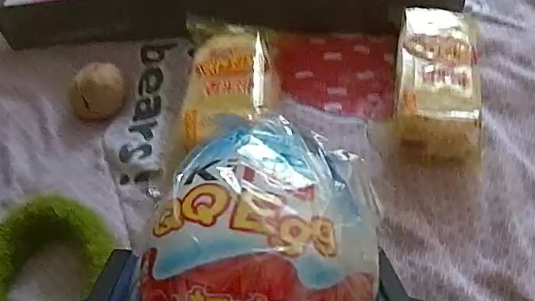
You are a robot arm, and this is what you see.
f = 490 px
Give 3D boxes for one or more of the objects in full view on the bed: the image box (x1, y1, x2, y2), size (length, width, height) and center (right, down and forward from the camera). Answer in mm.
1. yellow packaged snack: [394, 8, 481, 160]; [79, 37, 24]; [78, -30, 215] mm

